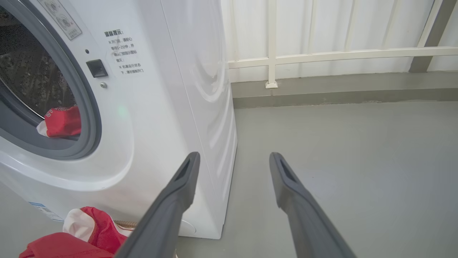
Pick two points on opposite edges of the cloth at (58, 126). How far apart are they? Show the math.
True size ≈ 6.7 cm
Opposite edges: (57, 107), (59, 137)
Size in the image = √((59 - 57)² + (137 - 107)²) = 30 px
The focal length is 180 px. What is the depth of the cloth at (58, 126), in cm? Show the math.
Depth = focal length × true size / size in the image = 180 × 6.7 / 30 = 40.2 cm
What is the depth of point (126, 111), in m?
0.23
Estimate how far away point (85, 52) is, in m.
0.21
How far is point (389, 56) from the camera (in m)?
0.87
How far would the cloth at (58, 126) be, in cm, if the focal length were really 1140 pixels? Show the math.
Depth = focal length × true size / size in the image = 1140 × 6.7 / 30 = 254.6 cm
